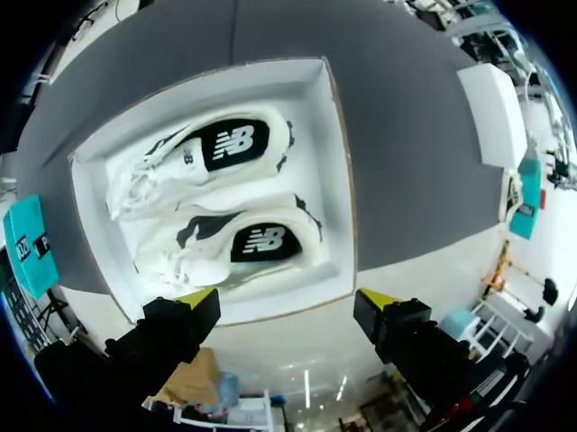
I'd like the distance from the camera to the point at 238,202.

Approximately 26.0cm

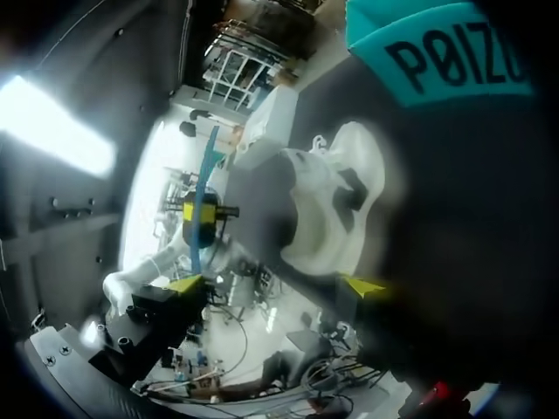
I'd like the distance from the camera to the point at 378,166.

Approximately 26.2cm

